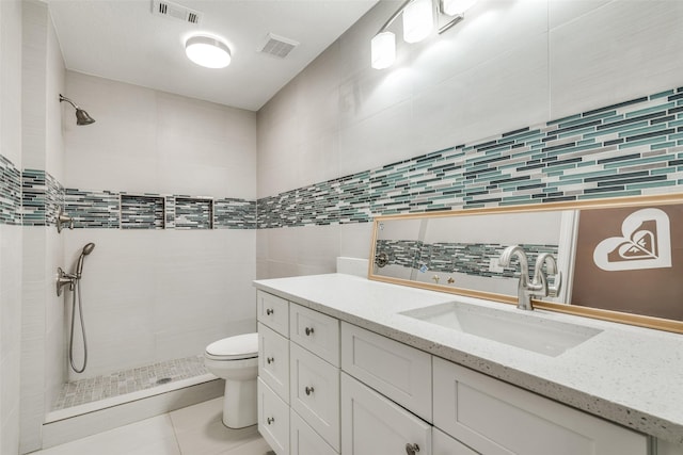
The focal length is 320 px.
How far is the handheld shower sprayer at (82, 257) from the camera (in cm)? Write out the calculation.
Opposite edges: (92, 242), (76, 278)
True size ≈ 29.4 cm
Apparent size = sqrt((92 - 76)^2 + (278 - 242)^2) = 39 px
Distance from the camera = focal length * true size / apparent size = 320 * 29.4 / 39 = 241.2 cm
